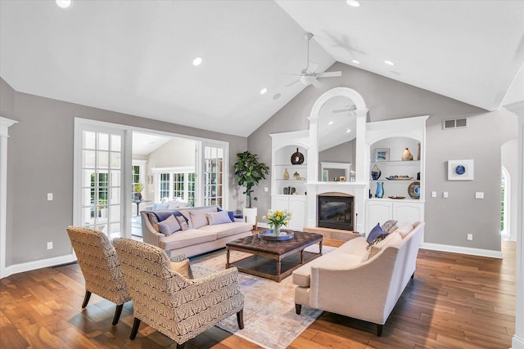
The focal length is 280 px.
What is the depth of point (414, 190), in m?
5.969
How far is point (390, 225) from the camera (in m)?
3.859
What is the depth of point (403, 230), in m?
3.379
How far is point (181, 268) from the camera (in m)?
2.271
